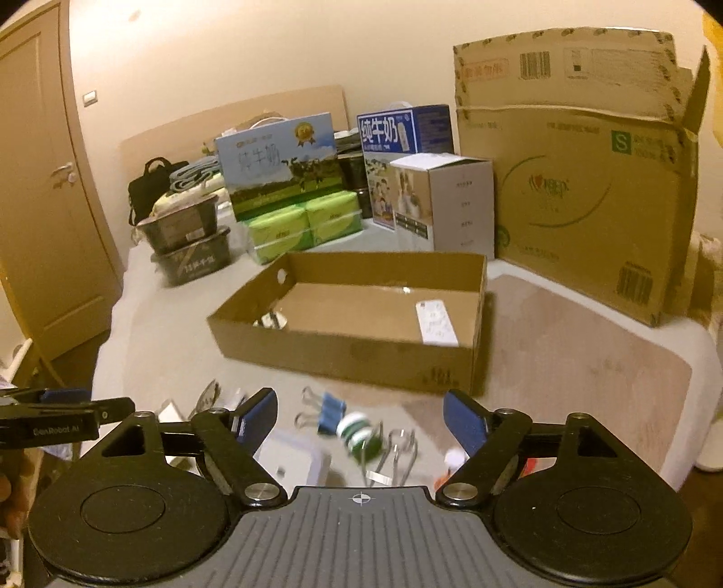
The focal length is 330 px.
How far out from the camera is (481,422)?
95 mm

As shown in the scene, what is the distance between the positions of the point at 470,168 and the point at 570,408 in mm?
376

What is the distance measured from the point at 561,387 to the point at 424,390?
0.495 feet

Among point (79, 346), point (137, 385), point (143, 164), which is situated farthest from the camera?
point (79, 346)

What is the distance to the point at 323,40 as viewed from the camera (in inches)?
61.42

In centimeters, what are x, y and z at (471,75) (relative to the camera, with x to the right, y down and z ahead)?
(18.7, -40.0, 44.3)

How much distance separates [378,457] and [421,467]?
0.041 metres

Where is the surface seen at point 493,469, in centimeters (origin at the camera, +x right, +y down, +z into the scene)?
(2.9, 3.4, 6.4)

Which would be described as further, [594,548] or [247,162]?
[247,162]

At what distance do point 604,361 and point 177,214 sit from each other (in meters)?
0.810

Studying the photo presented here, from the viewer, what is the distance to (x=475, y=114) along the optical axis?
47.6 cm

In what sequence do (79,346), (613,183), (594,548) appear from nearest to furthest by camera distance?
(594,548) → (613,183) → (79,346)

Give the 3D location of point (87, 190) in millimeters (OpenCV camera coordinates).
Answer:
(-1467, -657, 1277)

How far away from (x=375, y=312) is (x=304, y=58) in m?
1.893

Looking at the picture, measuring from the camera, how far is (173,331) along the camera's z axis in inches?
21.00

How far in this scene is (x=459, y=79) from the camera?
47.1cm

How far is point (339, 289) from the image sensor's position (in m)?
0.559

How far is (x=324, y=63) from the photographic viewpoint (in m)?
1.635

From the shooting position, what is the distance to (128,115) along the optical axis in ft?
4.043

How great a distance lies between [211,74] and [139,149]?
0.562 m

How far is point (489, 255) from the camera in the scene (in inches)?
22.35

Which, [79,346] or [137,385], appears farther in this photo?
[79,346]

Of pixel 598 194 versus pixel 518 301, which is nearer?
pixel 598 194
